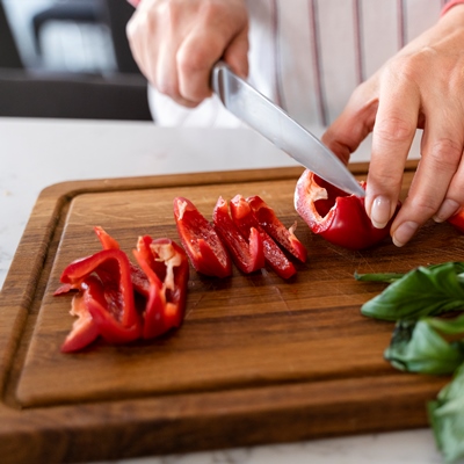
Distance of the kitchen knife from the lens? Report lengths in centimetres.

66.0 cm.

